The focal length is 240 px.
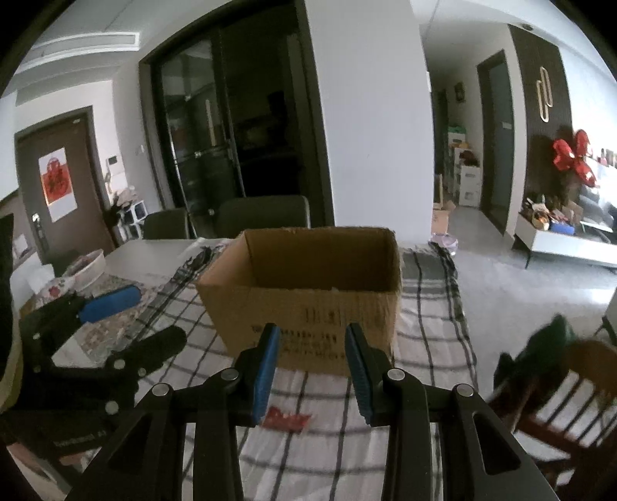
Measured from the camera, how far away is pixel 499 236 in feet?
6.564

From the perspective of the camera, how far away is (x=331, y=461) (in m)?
0.194

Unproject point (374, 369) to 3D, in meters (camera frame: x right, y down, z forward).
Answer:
(0.024, 0.040, 0.082)

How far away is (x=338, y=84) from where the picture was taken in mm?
1004

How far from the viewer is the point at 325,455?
7.97 inches

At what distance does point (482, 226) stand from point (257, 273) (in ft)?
9.297

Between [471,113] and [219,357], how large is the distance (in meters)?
4.048

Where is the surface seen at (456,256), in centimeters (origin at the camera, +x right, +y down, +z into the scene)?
(125.1, -7.9, 180.5)

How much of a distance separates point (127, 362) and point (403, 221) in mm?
1427

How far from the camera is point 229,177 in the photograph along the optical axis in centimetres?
163.5

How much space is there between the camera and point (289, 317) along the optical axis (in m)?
0.245

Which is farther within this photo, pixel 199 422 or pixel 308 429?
pixel 308 429

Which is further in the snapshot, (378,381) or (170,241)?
(170,241)

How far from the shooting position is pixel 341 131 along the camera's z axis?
114.9cm

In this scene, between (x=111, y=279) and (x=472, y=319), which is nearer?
(x=111, y=279)

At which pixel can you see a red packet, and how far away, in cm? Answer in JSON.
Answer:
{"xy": [287, 418], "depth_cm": 23.4}

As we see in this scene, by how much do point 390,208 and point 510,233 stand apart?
5.523ft

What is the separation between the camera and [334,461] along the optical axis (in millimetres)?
195
